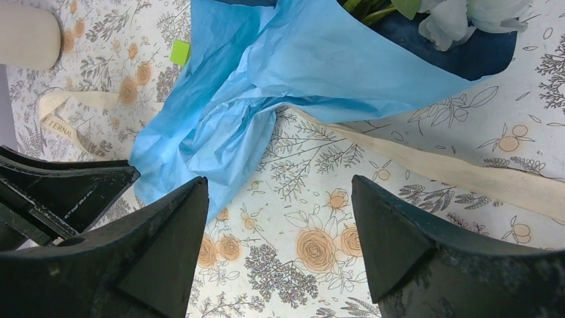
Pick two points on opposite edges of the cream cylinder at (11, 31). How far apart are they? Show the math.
Physical size ≈ 9.2 cm
Endpoints: (5, 64), (16, 4)
Apparent size = √((16 - 5)² + (64 - 4)²) = 61 px
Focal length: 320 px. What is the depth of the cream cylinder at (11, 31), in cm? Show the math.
Depth = focal length × physical size / apparent size = 320 × 9.2 / 61 = 48.3 cm
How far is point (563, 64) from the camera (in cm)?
20.2
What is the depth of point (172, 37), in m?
0.385
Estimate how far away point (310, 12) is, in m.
0.197
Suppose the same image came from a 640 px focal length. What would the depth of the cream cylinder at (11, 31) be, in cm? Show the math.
Depth = focal length × physical size / apparent size = 640 × 9.2 / 61 = 96.5 cm
